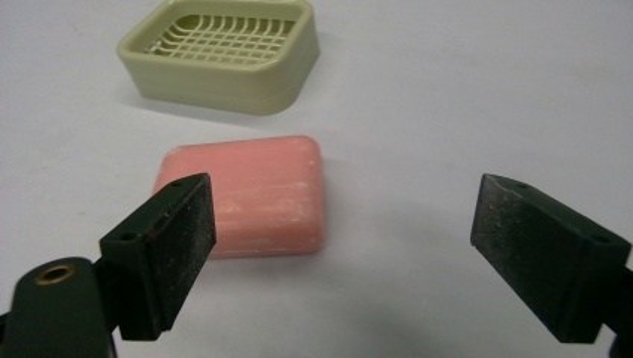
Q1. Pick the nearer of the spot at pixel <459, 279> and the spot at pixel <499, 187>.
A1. The spot at pixel <499, 187>

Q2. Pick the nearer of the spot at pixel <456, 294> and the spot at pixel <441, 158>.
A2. The spot at pixel <456, 294>

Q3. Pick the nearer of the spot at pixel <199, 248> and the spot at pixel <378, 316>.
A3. The spot at pixel <199, 248>

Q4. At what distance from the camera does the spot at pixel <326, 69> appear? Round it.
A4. 23 centimetres

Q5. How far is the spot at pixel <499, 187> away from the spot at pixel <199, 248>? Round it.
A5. 8 centimetres

